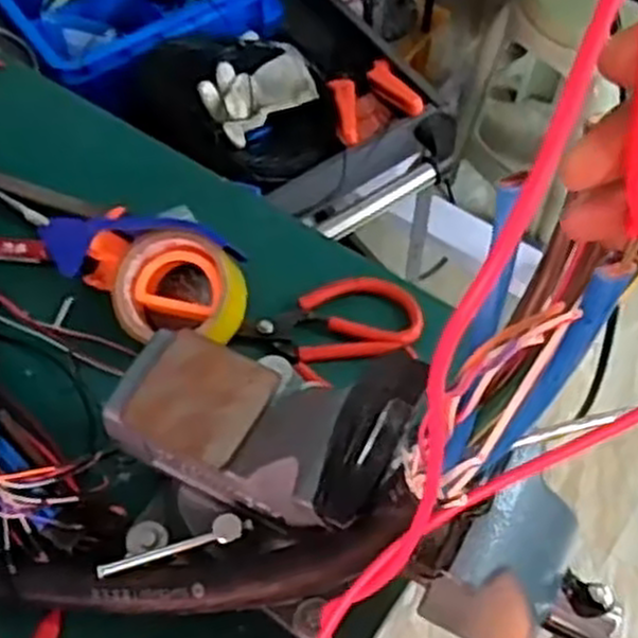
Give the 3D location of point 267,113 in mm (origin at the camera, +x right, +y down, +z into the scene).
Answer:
(-57, -225, 998)

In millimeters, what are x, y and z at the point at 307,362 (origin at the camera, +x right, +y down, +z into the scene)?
(-8, 38, 673)

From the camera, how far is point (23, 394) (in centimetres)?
65.4

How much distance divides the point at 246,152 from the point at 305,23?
233mm

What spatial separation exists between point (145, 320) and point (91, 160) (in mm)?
197

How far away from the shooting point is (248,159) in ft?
3.128

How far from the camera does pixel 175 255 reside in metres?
0.677

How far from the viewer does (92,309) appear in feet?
2.369

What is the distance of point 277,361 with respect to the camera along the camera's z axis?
65.4 centimetres

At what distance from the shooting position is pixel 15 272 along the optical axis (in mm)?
732

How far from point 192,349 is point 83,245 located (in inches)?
6.78

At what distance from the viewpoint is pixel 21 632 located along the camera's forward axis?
21.84 inches

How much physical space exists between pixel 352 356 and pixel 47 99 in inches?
15.57

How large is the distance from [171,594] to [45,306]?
30.3 centimetres

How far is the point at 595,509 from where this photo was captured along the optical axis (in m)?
1.469

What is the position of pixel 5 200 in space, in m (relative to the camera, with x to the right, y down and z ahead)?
(-0.268, -0.096, 0.754)

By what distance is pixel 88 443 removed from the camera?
64.2 cm
